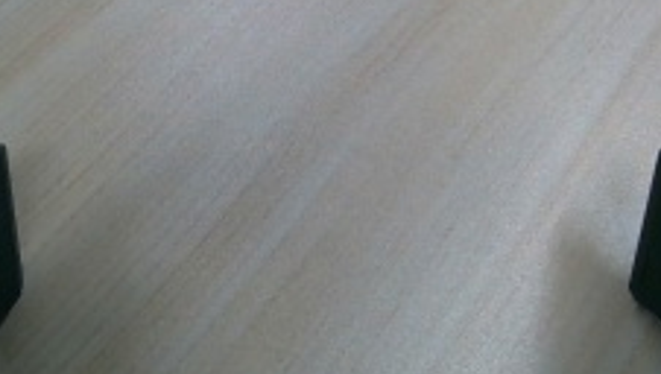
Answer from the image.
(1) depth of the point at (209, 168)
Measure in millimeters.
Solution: 104 millimetres
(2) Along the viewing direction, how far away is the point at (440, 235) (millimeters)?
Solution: 104 millimetres
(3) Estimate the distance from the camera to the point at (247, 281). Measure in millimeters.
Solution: 98 millimetres
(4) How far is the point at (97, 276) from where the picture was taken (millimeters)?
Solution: 96 millimetres
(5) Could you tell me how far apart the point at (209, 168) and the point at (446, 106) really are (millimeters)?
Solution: 42 millimetres
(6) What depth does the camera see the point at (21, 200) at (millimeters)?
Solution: 99 millimetres
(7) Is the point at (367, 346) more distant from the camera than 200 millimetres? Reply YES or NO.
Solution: NO
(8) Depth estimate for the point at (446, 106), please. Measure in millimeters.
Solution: 113 millimetres
